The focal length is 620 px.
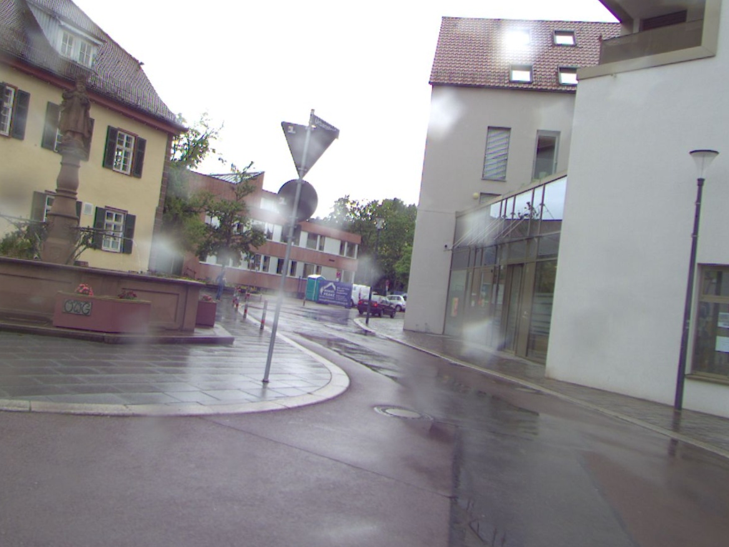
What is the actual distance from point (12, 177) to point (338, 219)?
59010mm

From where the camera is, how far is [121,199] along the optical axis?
23881 mm

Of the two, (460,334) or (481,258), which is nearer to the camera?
(481,258)

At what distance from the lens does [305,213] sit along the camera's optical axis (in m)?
8.58

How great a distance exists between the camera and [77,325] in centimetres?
909

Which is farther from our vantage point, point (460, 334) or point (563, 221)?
point (460, 334)

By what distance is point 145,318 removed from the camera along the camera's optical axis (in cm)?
990

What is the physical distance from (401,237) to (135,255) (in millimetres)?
52798

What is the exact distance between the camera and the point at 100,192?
22939 millimetres

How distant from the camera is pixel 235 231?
41.9 metres

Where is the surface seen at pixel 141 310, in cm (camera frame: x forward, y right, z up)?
(982, -366, -59)

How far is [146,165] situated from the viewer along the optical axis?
24876 millimetres

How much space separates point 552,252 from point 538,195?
229 cm

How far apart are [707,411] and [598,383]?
218cm

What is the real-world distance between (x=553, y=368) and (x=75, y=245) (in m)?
11.3

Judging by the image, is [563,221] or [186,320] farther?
[563,221]

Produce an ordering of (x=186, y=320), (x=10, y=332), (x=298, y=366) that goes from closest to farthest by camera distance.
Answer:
(x=10, y=332) → (x=298, y=366) → (x=186, y=320)

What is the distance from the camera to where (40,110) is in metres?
20.3

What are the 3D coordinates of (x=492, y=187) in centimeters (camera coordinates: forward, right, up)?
(2785, 556, 367)

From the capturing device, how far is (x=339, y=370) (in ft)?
35.5

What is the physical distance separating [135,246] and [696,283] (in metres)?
19.9

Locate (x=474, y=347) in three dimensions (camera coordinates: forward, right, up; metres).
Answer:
(21.54, 3.68, -2.43)

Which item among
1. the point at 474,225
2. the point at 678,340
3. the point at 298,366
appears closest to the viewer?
the point at 298,366
